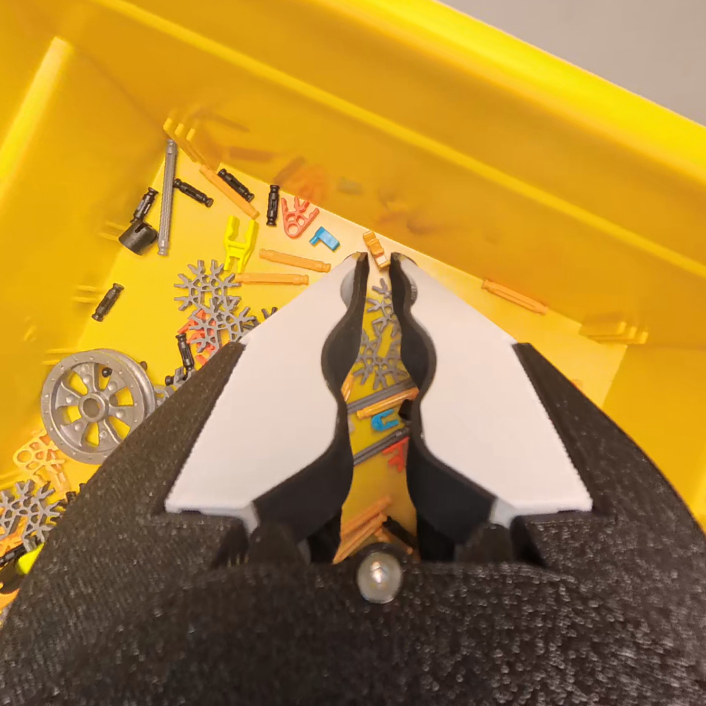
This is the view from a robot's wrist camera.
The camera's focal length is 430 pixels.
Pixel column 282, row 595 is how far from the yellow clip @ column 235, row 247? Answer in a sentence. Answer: The distance is about 12.0 centimetres.
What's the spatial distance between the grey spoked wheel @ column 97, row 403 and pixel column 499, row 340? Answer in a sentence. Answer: I get 13.9 centimetres.
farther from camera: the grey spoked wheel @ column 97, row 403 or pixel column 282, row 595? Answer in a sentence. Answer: The grey spoked wheel @ column 97, row 403 is more distant.
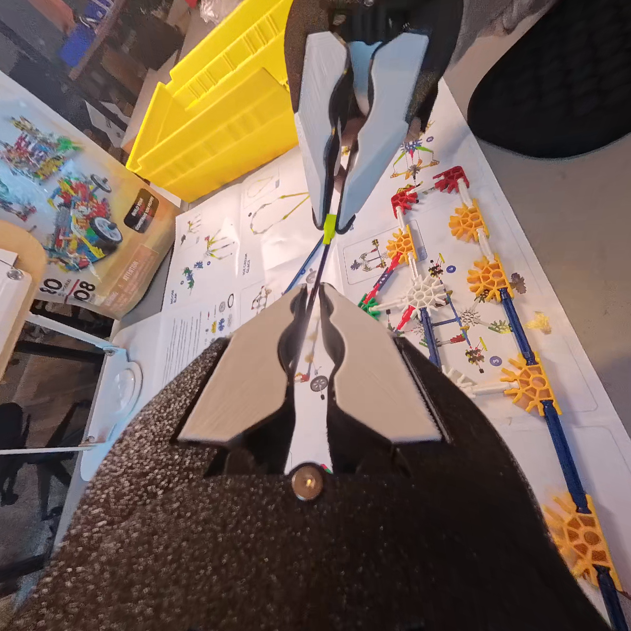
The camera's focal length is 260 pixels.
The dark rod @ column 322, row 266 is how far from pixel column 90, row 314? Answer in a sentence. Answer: The distance is about 260.2 centimetres.
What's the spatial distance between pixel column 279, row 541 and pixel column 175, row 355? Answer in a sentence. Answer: I get 36.5 centimetres.
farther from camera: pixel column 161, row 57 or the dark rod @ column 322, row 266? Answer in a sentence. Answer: Pixel column 161, row 57 is more distant.
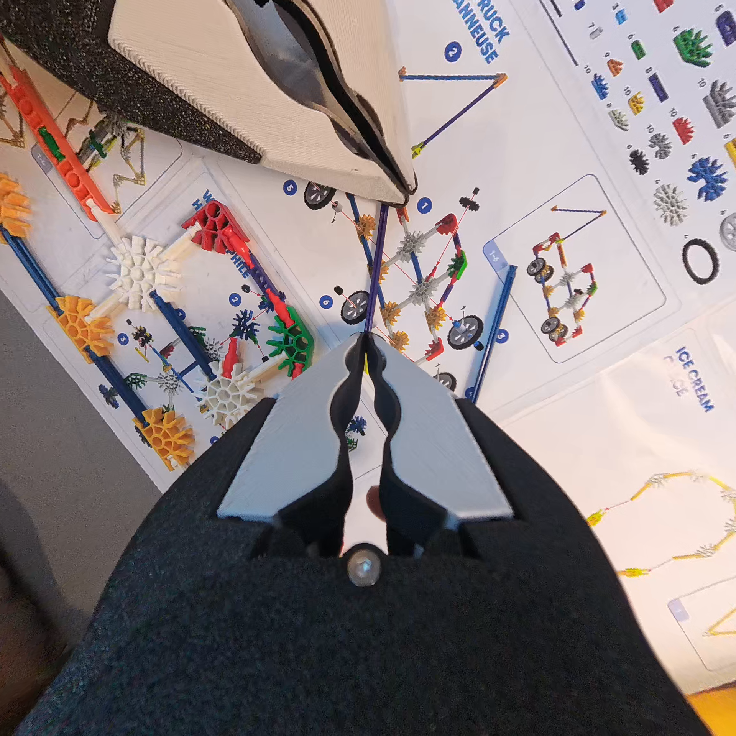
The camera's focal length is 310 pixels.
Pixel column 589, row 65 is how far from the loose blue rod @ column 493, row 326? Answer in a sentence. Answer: The distance is about 10.8 centimetres.
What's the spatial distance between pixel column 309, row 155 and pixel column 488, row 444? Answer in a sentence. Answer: I get 11.0 centimetres.
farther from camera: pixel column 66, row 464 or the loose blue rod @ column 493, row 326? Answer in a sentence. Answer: Pixel column 66, row 464 is more distant.
